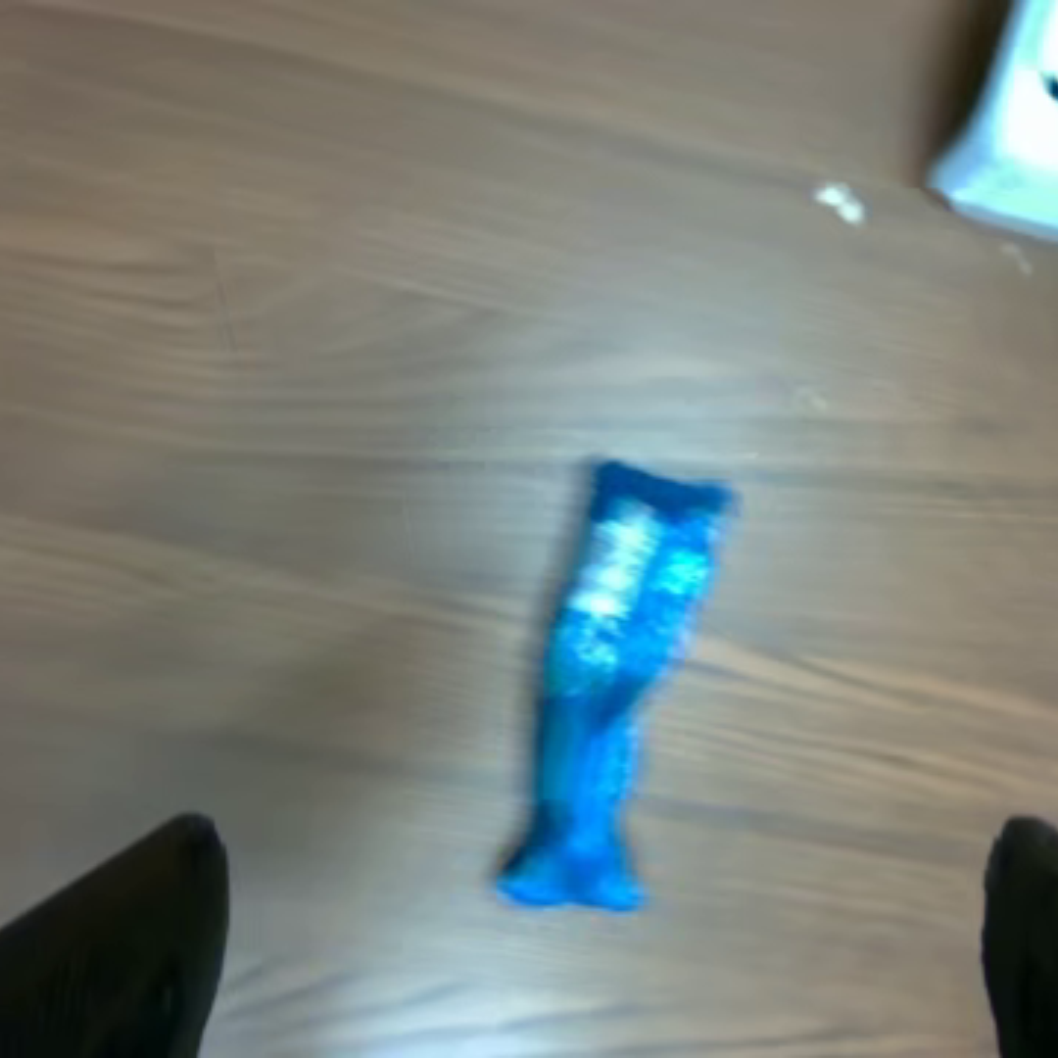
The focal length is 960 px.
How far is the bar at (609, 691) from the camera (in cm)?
39.7
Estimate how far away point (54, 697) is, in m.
0.384
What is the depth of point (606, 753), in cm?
37.9
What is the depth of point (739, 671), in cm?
42.6
